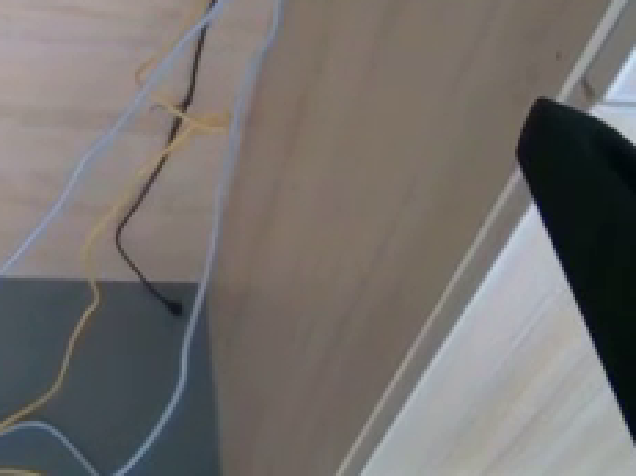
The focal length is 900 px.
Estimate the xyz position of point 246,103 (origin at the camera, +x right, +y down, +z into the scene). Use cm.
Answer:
(-7.9, -15.5, 107.6)

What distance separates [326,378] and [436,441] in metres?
0.140

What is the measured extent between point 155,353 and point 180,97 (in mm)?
385

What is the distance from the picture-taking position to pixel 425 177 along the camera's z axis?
583mm

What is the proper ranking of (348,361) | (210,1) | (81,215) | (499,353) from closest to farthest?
(499,353), (348,361), (210,1), (81,215)

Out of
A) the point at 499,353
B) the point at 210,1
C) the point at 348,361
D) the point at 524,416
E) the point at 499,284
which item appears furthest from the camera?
the point at 210,1

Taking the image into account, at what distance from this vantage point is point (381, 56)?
2.190 feet

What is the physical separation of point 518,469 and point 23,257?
2.583 feet

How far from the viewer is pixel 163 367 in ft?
4.142

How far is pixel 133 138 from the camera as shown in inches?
43.85

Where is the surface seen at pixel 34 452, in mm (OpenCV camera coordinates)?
(-353, 273, 1157)

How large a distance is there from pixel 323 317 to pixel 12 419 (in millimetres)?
576

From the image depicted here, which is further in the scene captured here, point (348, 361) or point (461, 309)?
point (348, 361)

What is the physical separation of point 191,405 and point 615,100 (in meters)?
0.918

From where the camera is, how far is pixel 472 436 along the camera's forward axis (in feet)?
2.152

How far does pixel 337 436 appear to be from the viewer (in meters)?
0.751

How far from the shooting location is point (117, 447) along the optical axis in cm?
118.8

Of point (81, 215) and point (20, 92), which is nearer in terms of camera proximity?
point (20, 92)

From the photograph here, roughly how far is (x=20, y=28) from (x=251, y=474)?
54.8cm

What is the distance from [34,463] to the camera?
114.7cm

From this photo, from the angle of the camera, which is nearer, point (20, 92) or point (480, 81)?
point (480, 81)

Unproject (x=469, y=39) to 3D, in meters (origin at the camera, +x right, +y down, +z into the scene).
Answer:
(0.082, -0.109, 0.530)

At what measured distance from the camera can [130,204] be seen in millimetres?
1204
